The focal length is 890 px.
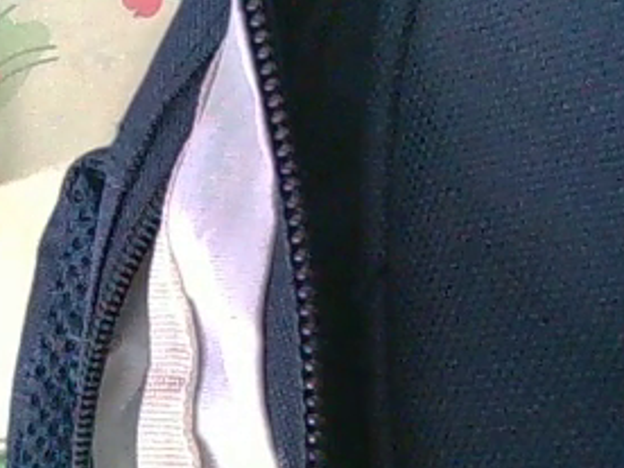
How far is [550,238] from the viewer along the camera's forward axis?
0.292ft

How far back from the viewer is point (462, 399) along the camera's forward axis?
0.306 ft

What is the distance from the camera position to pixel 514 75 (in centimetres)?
9.1

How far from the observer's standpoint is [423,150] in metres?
0.096

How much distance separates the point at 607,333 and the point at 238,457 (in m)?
0.047

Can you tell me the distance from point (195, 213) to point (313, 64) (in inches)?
0.94

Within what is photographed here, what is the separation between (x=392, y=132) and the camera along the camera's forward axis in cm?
9.8

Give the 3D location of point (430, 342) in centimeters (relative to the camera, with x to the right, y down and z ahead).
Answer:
(1.3, 1.2, 9.6)

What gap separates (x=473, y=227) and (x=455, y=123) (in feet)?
0.037

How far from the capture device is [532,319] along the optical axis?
0.295 ft

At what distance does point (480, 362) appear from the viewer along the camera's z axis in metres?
0.092

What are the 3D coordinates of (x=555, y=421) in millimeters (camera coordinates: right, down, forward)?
(24, 19, 88)

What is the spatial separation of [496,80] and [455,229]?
16 millimetres

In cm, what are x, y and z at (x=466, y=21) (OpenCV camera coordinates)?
(1.6, -2.2, 9.4)

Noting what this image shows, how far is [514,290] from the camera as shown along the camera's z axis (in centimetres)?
9.1

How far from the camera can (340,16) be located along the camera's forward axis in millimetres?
106

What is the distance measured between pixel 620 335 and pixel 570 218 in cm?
1.2

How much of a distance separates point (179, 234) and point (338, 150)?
25mm
